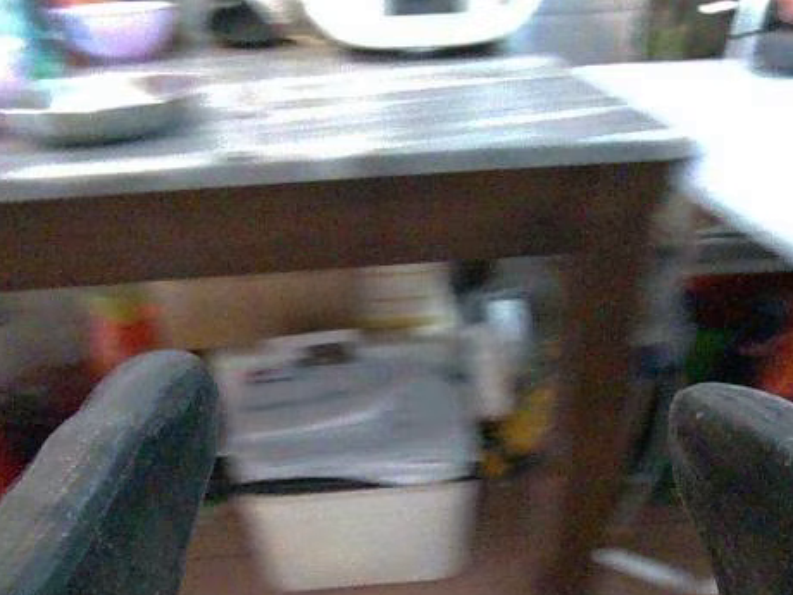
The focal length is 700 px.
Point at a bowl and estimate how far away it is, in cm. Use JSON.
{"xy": [107, 31], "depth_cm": 85.2}
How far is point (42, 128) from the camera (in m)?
0.507
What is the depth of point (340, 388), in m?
1.021
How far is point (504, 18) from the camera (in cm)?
80.0
